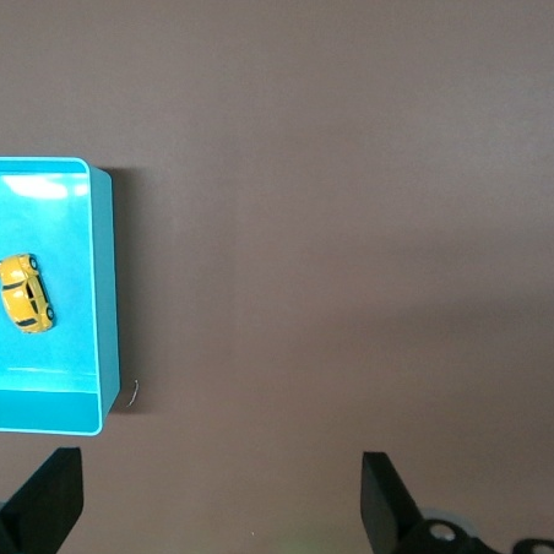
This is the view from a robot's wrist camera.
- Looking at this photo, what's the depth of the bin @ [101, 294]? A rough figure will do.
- 0.55m
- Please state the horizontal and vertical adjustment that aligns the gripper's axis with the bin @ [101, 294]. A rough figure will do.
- 0.17m to the left, 0.03m up
